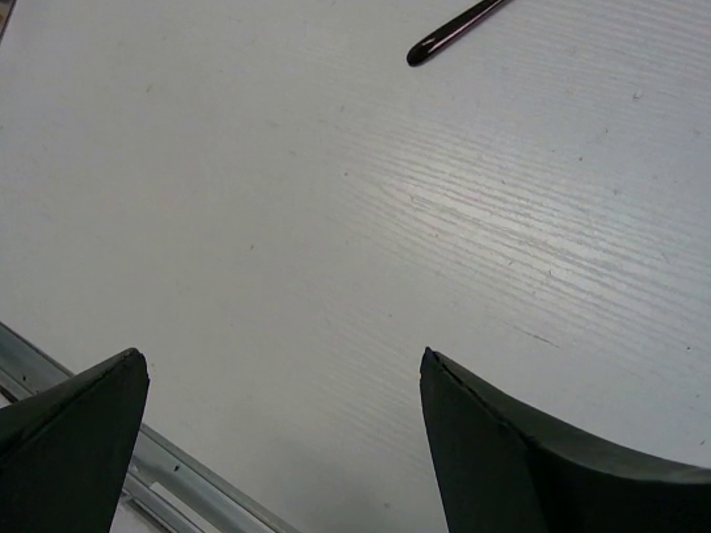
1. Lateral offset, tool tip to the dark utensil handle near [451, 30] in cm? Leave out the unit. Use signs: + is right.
8.7
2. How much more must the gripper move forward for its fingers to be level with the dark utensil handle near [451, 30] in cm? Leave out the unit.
21.7
